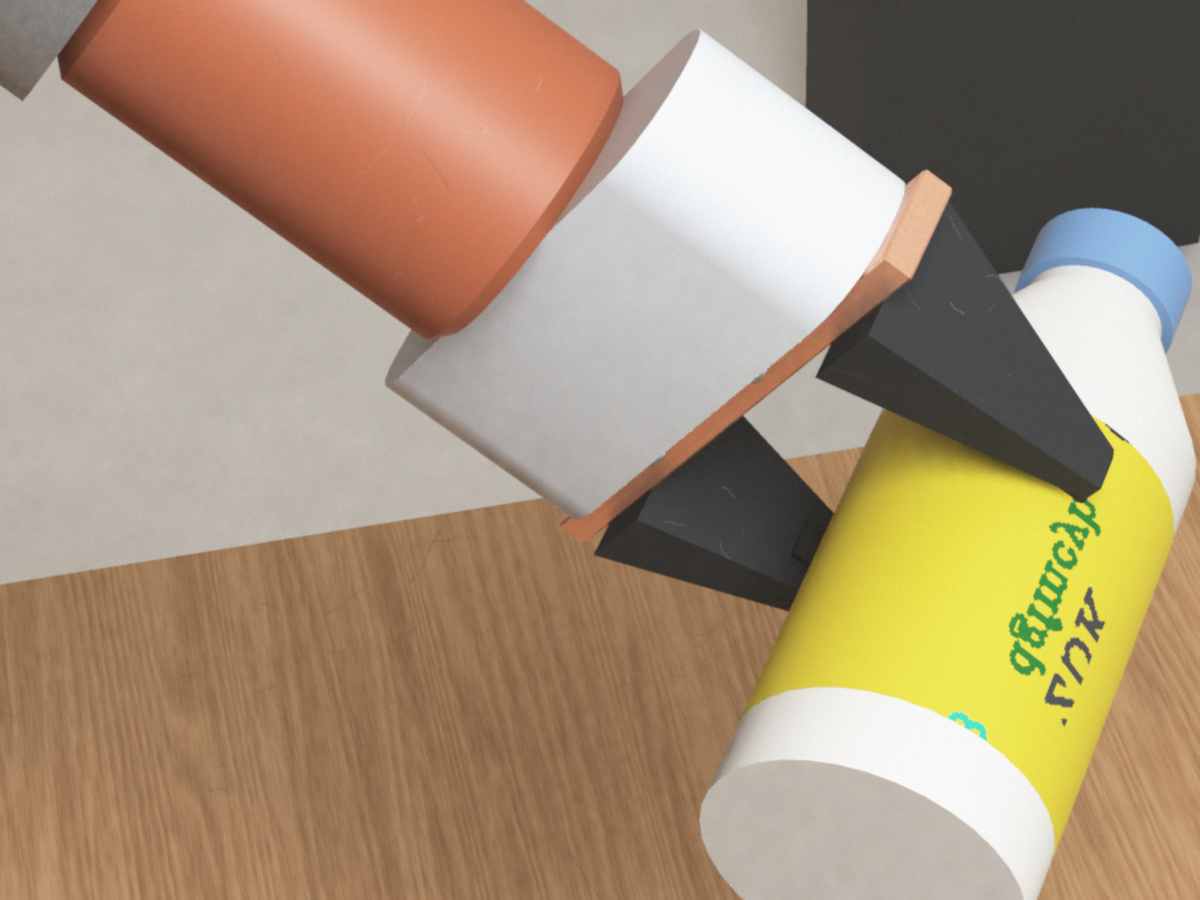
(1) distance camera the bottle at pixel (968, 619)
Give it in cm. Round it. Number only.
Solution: 59
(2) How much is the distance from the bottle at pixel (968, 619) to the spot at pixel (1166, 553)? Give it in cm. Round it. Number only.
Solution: 6
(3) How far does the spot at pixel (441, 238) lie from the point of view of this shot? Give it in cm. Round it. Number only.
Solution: 58
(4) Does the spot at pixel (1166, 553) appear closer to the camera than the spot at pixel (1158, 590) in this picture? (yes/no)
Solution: Yes.
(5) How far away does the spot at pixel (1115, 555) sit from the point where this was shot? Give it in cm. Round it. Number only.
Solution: 61
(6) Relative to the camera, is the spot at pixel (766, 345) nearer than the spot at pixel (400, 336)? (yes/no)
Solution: Yes.
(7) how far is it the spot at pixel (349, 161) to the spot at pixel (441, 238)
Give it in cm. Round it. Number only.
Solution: 2
